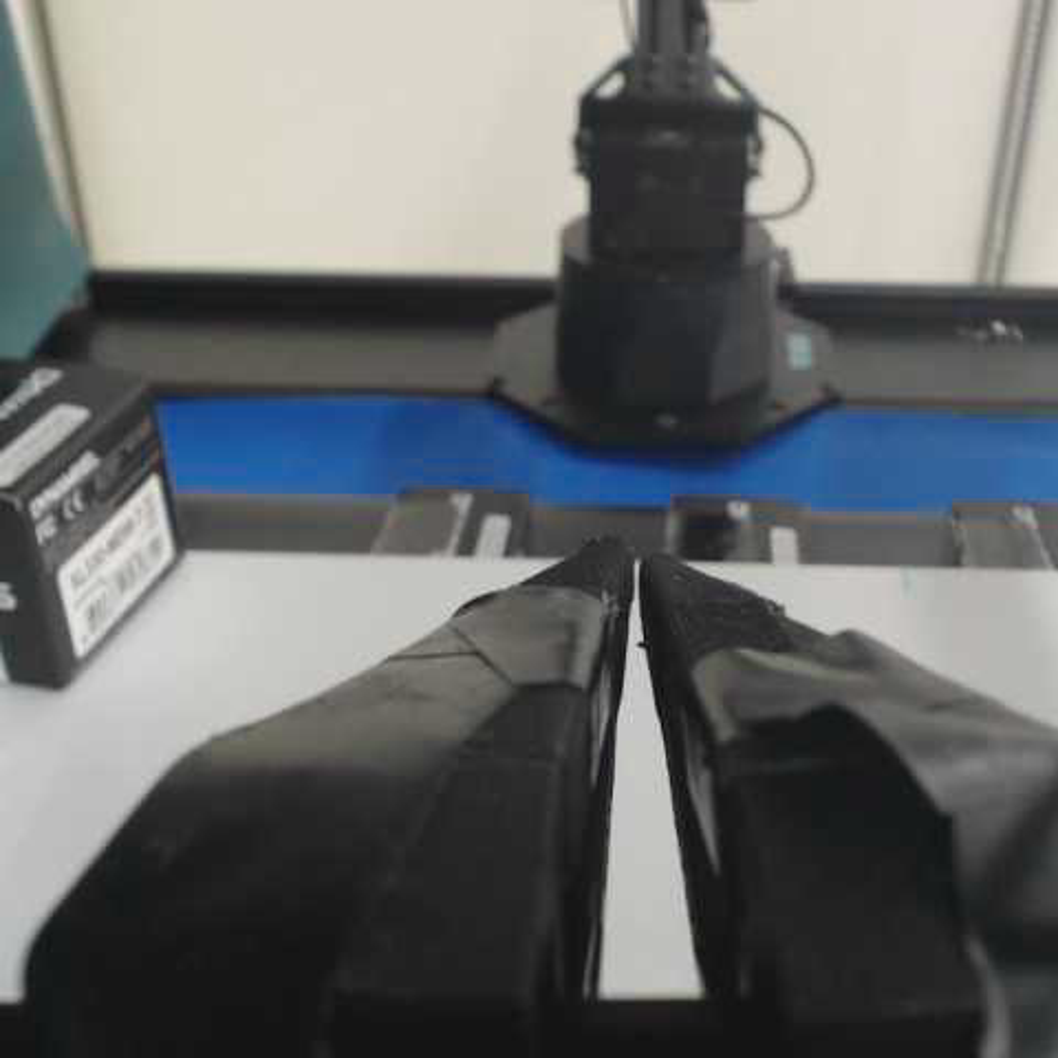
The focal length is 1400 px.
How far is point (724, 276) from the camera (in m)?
0.73
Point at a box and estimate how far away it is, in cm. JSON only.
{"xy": [78, 519], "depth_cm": 31.2}
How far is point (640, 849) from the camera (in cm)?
28.6
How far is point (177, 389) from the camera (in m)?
0.77
